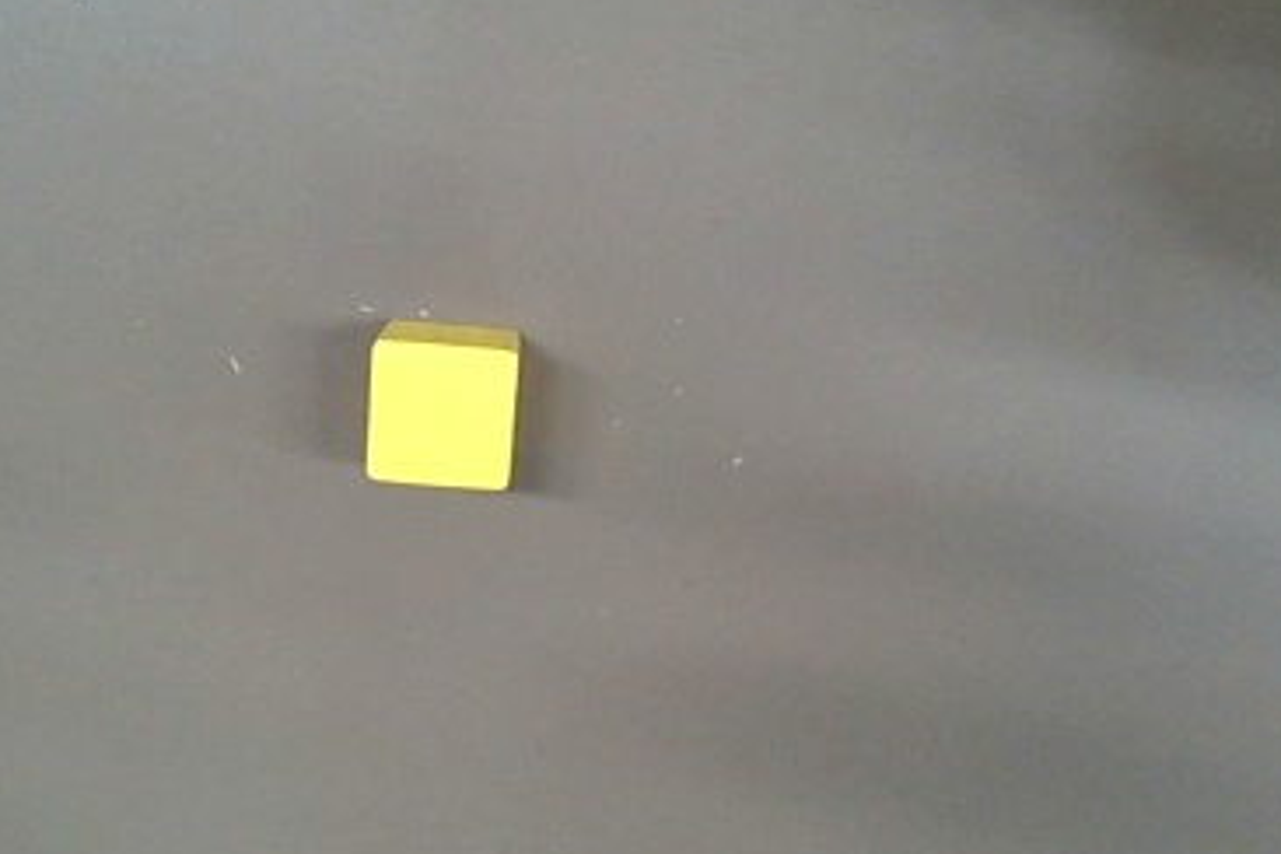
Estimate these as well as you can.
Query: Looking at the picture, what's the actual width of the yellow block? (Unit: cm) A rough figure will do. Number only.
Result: 5
